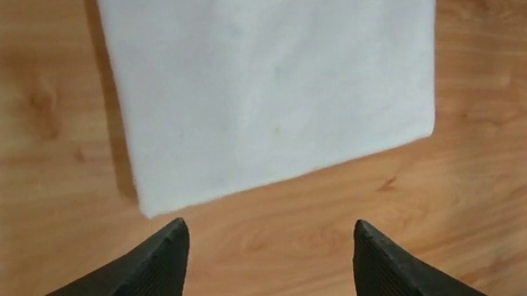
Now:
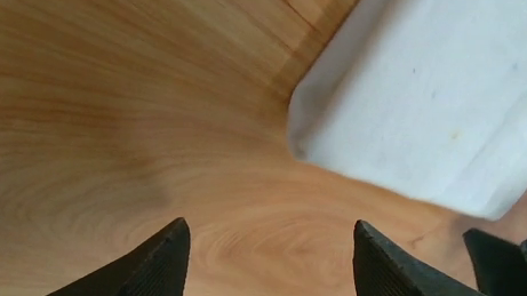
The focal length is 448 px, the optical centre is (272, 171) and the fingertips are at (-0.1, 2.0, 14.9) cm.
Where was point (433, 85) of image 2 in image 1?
[214, 127]
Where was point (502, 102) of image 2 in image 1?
[299, 86]
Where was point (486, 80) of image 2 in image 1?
[262, 90]
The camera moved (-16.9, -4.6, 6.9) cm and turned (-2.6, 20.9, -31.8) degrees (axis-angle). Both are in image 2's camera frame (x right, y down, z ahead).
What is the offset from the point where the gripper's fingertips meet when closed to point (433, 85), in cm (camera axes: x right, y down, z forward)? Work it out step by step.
Same point in image 1: (214, 127)
Lens distortion: small
With the camera's turn undone = (214, 127) rotated by (2.6, -20.9, 31.8) degrees = (83, 26)
Parallax in x = 83 - 433 = -350 px
Pixels from centre = 83 - 272 = -189 px
Depth = (focal length * move right - pixels from centre * move ahead) / parallax = (448 * (-16.9) - (-189) * 6.9) / (-350) = (-7571.2 - (-1304.1)) / (-350) = -6267.1 / (-350) = 17.9 cm
Right of the camera = (x - centre x) * depth / focal length = (433 - 272) * 17.9 / 448 = 6.4 cm
Down from the camera = (y - centre y) * depth / focal length = (85 - 171) * 17.9 / 448 = -3.4 cm
From the fingertips = (right, down, depth) - fingertips = (6.4, -3.4, 17.9) - (-0.1, 2.0, 14.9) = (6.5, -5.4, 3.0) cm
If I closed now, would that point be between the fingertips? no
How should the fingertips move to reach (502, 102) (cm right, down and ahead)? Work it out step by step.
Same point in image 1: (299, 86)
Lens distortion: small
With the camera's turn undone = (299, 86) rotated by (2.6, -20.9, 31.8) degrees = (189, 46)
Parallax in x = 189 - 502 = -313 px
Pixels from centre = 189 - 272 = -83 px
Depth = (focal length * move right - pixels from centre * move ahead) / parallax = (448 * (-16.9) - (-83) * 6.9) / (-313) = (-7571.2 - (-572.7)) / (-313) = -6998.5 / (-313) = 22.4 cm
Right of the camera = (x - centre x) * depth / focal length = (502 - 272) * 22.4 / 448 = 11.5 cm
Down from the camera = (y - centre y) * depth / focal length = (102 - 171) * 22.4 / 448 = -3.4 cm
From the fingertips = (right, down, depth) - fingertips = (11.5, -3.4, 22.4) - (-0.1, 2.0, 14.9) = (11.6, -5.4, 7.5) cm
If I closed now, would that point be between the fingertips? no
